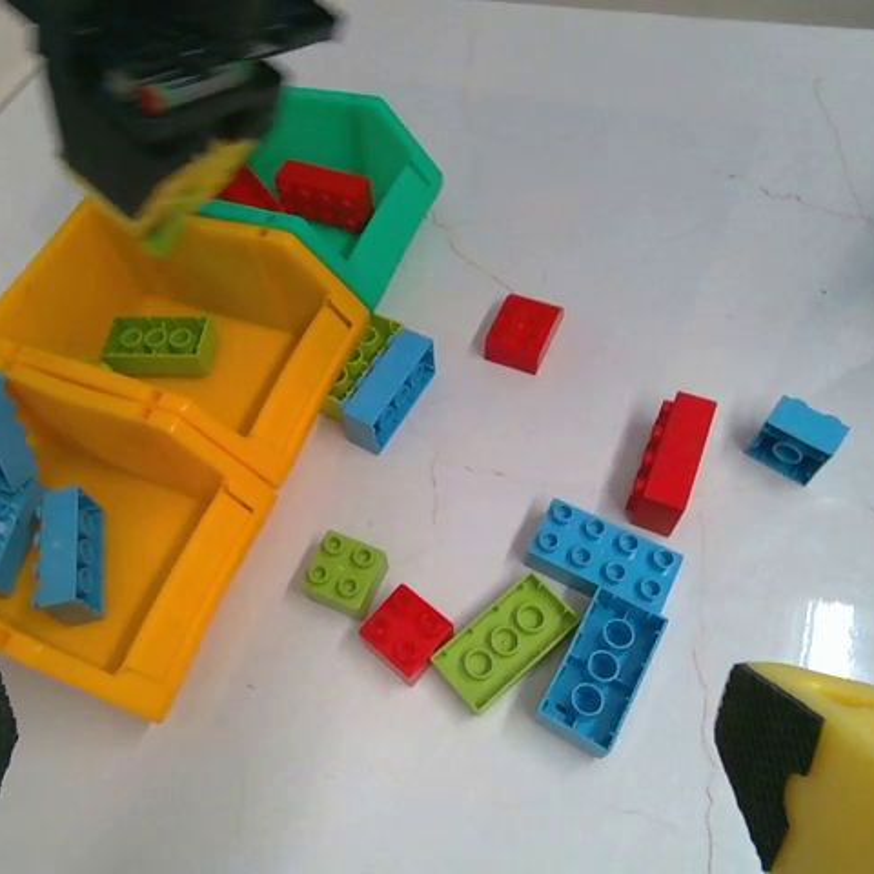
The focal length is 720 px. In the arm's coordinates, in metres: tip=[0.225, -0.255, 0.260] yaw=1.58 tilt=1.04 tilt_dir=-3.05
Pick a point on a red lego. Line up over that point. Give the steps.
Red lego: at (523, 328)
Going straight down, the gripper lands at: (443, 840)
Error right in the image ≈ 0.065 m
Error up in the image ≈ 0.251 m
Image right, in the arm's axes = (cos(yaw), sin(yaw)) = (cos(1.58), sin(1.58)) = (-0.009, 1.000)
Image up, in the arm's axes = (-sin(yaw), cos(yaw)) = (-1.000, -0.009)
Move = error right · image right + error up · image up = 0.065 · (-0.009, 1.000) + 0.251 · (-1.000, -0.009) = (-0.252, 0.063) m
Target = tip + move = (0.225, -0.255) + (-0.252, 0.063) = (-0.027, -0.192) m
Distance to move = √((-0.252)² + 0.063²) = 0.260 m
Lined up already (within 0.02 m)? 0.260 ≥ 0.02, so no
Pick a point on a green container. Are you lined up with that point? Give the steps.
Green container: at (392, 173)
Going straight down, the gripper lands at: (443, 840)
Error right in the image ≈ -0.002 m
Error up in the image ≈ 0.375 m
Image right, in the arm's axes = (cos(yaw), sin(yaw)) = (cos(1.58), sin(1.58)) = (-0.009, 1.000)
Image up, in the arm's axes = (-sin(yaw), cos(yaw)) = (-1.000, -0.009)
Move = error right · image right + error up · image up = -0.002 · (-0.009, 1.000) + 0.375 · (-1.000, -0.009) = (-0.375, -0.005) m
Target = tip + move = (0.225, -0.255) + (-0.375, -0.005) = (-0.150, -0.260) m
Distance to move = √((-0.375)² + (-0.005)²) = 0.375 m
Lined up (within 0.02 m)? 0.375 ≥ 0.02, so no
